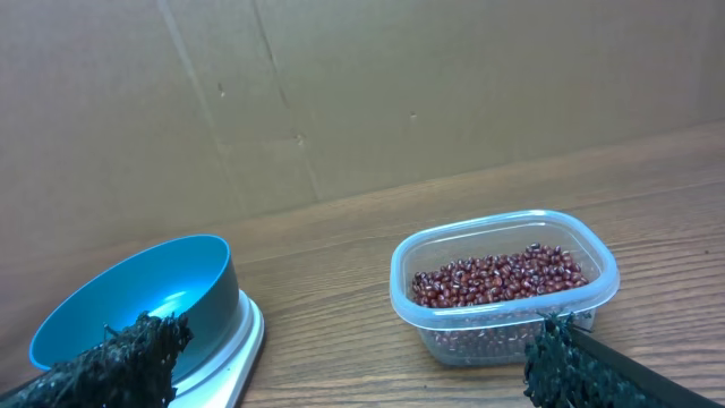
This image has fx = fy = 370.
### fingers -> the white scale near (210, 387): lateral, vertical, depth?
Left: 5 inches / down: 8 inches / forward: 6 inches.

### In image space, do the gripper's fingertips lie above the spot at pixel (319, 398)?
Yes.

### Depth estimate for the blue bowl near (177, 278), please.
Approximately 16 inches.

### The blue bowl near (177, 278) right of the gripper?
No.

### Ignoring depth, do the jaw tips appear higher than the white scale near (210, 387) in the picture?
Yes.

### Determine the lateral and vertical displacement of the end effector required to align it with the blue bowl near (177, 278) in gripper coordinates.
Left: 8 inches / down: 7 inches.

